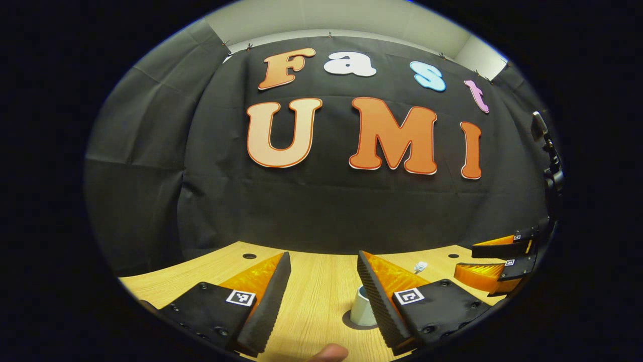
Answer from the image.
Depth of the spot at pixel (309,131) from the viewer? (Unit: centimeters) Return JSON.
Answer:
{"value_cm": 55.8}
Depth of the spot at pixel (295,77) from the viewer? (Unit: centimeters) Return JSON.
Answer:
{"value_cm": 54.0}
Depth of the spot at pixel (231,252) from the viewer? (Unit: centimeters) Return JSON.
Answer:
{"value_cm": 53.1}
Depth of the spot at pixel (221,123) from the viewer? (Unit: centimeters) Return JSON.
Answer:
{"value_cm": 54.9}
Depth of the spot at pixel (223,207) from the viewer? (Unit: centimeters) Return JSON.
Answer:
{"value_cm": 59.2}
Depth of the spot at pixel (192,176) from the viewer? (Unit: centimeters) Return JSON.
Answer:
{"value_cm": 49.5}
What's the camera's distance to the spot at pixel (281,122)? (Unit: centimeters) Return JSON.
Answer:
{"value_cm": 56.3}
